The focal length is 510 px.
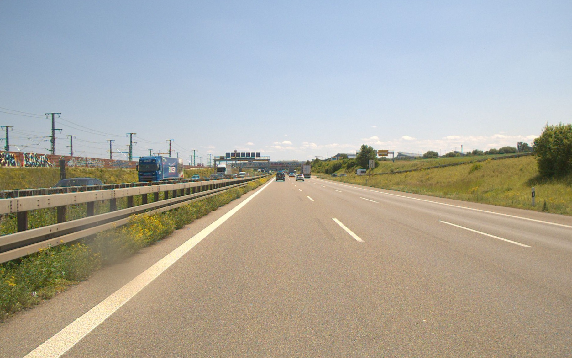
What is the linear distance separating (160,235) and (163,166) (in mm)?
54283

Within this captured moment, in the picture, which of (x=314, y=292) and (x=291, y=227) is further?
(x=291, y=227)

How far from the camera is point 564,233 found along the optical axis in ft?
46.0

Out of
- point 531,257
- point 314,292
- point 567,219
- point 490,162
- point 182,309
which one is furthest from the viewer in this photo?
point 490,162

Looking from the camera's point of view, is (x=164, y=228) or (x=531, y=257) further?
(x=164, y=228)

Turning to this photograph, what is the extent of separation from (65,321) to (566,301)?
5.80 metres

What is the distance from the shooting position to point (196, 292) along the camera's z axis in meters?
6.53

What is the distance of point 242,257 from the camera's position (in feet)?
30.5

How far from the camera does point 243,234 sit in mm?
12934

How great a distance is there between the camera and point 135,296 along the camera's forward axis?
20.8 ft

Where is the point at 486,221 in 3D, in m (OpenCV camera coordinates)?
(6.98, 1.40, 17.55)

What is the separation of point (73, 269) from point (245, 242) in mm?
4707

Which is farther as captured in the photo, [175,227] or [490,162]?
[490,162]

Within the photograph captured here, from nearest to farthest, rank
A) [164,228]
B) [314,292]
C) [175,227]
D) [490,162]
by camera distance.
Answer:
1. [314,292]
2. [164,228]
3. [175,227]
4. [490,162]

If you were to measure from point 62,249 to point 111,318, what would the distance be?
2.52 m

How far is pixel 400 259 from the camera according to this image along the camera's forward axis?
30.2 ft

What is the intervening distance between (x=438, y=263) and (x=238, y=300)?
415 cm

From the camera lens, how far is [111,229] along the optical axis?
9.19m

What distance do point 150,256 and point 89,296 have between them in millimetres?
3009

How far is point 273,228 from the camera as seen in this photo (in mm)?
14424

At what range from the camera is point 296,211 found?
68.5ft

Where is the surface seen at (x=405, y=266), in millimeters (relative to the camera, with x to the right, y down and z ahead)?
(2013, 1408, 8512)

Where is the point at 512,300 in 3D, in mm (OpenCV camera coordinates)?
(2790, 1427, 6202)
